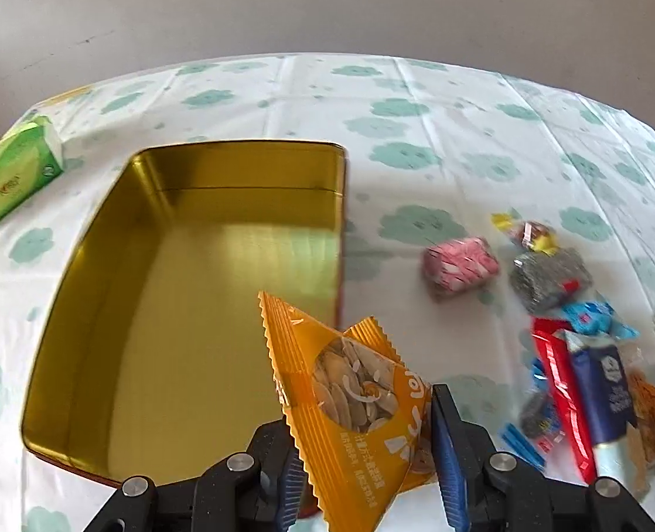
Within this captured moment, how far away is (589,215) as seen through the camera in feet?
0.965

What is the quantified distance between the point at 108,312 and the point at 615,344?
36.1 cm

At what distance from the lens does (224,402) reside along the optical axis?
193 mm

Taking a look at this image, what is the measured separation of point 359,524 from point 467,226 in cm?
25.3

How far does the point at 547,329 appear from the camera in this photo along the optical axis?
0.612ft

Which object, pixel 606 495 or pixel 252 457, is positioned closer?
pixel 606 495

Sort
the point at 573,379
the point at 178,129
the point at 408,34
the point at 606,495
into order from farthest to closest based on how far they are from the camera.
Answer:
the point at 408,34 > the point at 178,129 > the point at 573,379 > the point at 606,495

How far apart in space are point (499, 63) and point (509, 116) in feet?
2.896

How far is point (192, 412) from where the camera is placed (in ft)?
0.618

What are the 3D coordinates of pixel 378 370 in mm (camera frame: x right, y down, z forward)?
(13, 28, 94)

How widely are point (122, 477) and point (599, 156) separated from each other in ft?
1.969

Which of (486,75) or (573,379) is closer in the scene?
(573,379)

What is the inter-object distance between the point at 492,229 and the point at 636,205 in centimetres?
24.3

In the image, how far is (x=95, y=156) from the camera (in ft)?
1.140

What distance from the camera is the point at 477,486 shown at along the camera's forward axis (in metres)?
0.062

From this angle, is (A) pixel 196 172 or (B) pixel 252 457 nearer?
(B) pixel 252 457

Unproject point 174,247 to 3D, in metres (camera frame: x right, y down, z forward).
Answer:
(-0.118, -0.016, 0.262)

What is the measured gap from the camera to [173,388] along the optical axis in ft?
0.647

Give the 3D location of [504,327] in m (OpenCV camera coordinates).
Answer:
(0.119, 0.040, 0.221)

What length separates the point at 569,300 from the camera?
22.4 centimetres

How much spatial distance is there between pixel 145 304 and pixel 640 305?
1.328 ft

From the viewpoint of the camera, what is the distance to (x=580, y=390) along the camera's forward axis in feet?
0.516

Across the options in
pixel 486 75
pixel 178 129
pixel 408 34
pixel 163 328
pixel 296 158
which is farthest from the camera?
pixel 408 34
